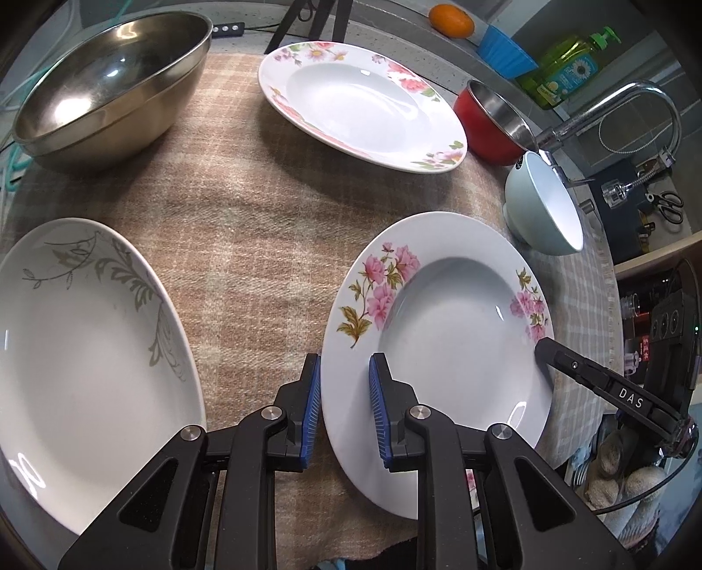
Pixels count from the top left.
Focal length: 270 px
What distance separates the point at <298, 431> from the camera?
[1] 73 millimeters
[2] 128 millimeters
[3] 42 millimeters
1
What distance separates the point at <245, 199> from the camera?
[1] 22 millimeters
[2] 40 millimeters
[3] 143 millimeters
[4] 76 millimeters
3
What distance separates the point at <236, 257> from the camera?
[1] 217 millimeters
[2] 138 millimeters
[3] 56 millimeters
[4] 88 millimeters
2
What distance separates the point at <449, 71> from the camera?
[1] 1162 millimeters
[2] 304 millimeters
[3] 595 millimeters
[4] 156 millimeters
2
What distance separates the point at <306, 280> from the camera?
[1] 83 millimeters
[2] 46 millimeters
[3] 150 millimeters
[4] 270 millimeters
3
What distance separates the point at <361, 482> from the camera?
[1] 10 millimeters
[2] 49 millimeters
[3] 106 millimeters
[4] 22 millimeters
3
Where along the depth axis is the point at <143, 223>, counting from the camera?
[1] 173 millimeters
[2] 86 millimeters
[3] 122 millimeters
[4] 61 millimeters
3
